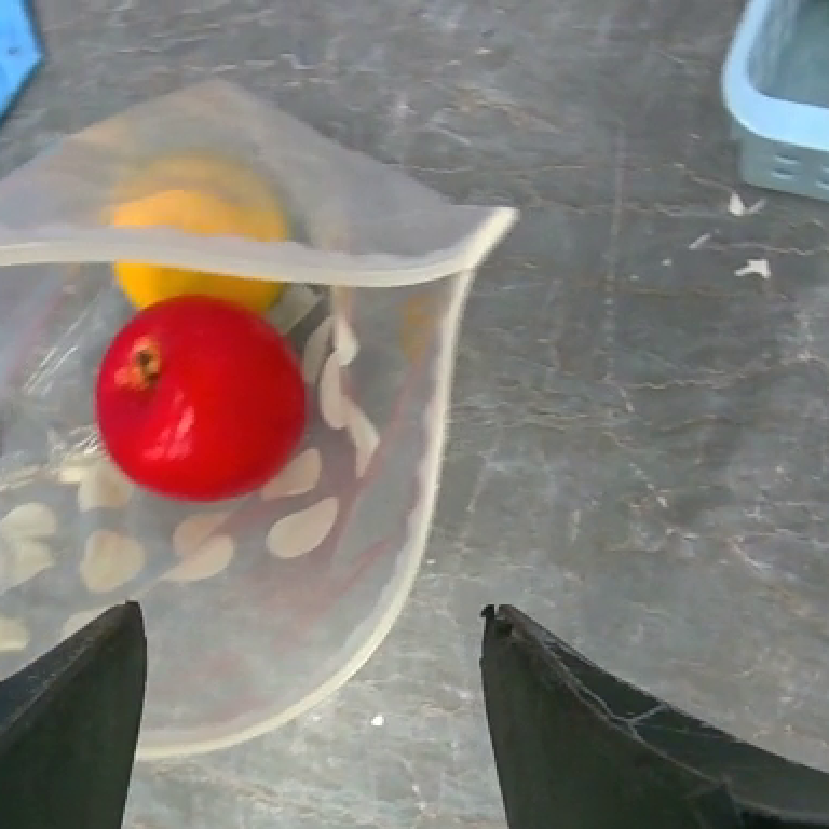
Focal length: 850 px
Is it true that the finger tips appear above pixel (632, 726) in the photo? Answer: yes
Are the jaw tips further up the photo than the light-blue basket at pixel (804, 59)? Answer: no
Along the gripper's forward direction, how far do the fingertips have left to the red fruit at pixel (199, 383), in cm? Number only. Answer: 15
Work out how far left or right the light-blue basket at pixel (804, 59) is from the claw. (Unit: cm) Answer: 18 to the right
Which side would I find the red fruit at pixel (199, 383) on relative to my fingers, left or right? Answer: left
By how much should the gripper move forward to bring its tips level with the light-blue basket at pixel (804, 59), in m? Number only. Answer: 0.24
